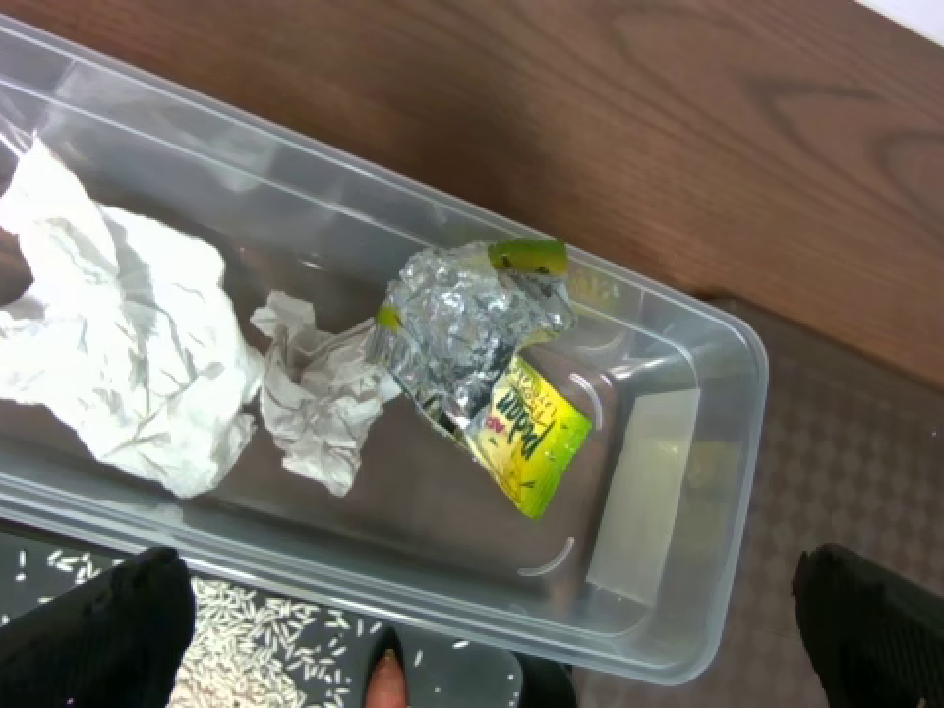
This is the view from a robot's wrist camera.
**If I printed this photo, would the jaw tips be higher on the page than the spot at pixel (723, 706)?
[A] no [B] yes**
[B] yes

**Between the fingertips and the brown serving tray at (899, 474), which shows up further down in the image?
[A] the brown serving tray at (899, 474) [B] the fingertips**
[B] the fingertips

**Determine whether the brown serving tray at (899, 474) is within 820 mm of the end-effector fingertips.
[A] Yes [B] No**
[A] Yes

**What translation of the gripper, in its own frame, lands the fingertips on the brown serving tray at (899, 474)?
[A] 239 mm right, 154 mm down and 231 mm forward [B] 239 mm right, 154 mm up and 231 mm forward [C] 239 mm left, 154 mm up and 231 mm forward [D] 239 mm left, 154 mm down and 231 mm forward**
[A] 239 mm right, 154 mm down and 231 mm forward

